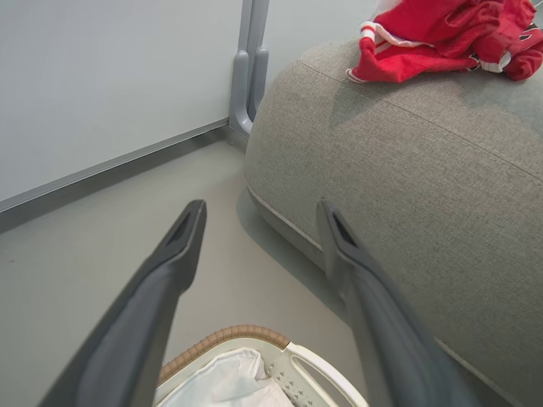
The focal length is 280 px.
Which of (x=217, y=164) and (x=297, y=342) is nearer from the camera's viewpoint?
(x=297, y=342)

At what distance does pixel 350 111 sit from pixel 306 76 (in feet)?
0.258

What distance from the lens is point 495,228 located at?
0.260 m

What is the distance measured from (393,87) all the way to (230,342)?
0.319m

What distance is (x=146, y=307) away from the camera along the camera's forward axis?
0.206ft

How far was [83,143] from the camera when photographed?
17.45 inches

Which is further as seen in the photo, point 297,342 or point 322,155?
point 297,342

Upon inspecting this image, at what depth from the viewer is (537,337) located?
0.269 metres

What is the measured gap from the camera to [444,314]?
0.323m

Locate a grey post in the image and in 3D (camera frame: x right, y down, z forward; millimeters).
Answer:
(248,85), at (-57, -300, 677)

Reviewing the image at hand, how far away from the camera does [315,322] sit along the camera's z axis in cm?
45.5

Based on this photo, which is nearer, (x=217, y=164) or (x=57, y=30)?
(x=57, y=30)

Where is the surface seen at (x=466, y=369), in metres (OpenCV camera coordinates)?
(0.233, 0.199, 0.336)

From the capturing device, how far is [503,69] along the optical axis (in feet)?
1.078

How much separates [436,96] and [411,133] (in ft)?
0.174

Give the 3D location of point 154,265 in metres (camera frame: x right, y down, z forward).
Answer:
(-0.031, 0.017, 0.072)

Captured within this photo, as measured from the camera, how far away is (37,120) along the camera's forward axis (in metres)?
0.368

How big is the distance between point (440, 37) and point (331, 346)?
1.415 ft

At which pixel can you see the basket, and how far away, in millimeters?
[230,333], 271 millimeters
